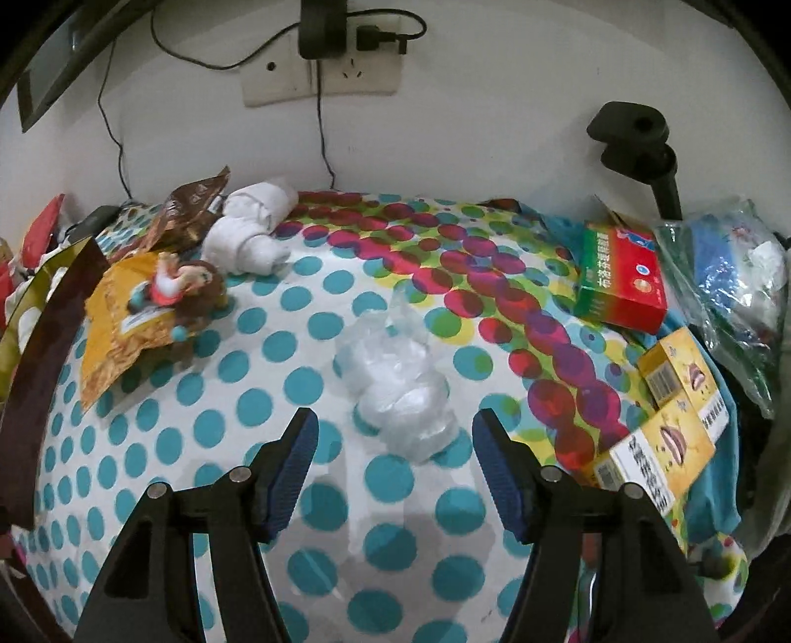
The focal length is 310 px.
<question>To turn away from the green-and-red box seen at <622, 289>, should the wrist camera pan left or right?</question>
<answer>left</answer>
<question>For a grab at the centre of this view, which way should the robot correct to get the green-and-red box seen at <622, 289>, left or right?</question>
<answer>right</answer>
